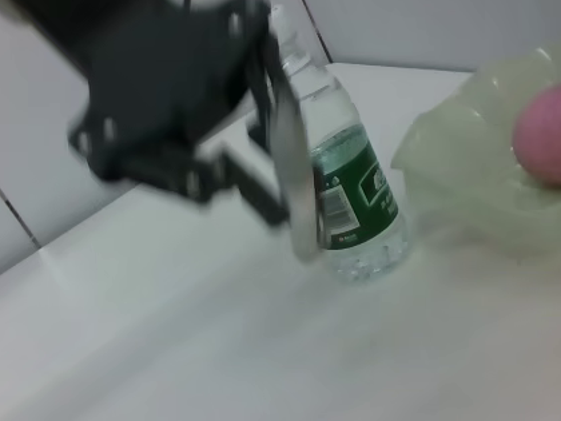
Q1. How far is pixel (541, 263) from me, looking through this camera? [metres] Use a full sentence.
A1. The depth of pixel (541, 263) is 0.462 metres.

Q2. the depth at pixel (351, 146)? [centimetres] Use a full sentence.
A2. The distance between the lens and pixel (351, 146) is 48.8 centimetres.

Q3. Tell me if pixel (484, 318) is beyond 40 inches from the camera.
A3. no

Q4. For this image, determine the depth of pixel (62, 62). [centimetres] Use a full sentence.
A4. Seen from the camera, pixel (62, 62) lies at a depth of 83.5 centimetres.

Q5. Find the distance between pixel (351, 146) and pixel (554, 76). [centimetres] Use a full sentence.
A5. Between pixel (351, 146) and pixel (554, 76), the distance is 17.3 centimetres.

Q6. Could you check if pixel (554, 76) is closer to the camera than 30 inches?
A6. yes

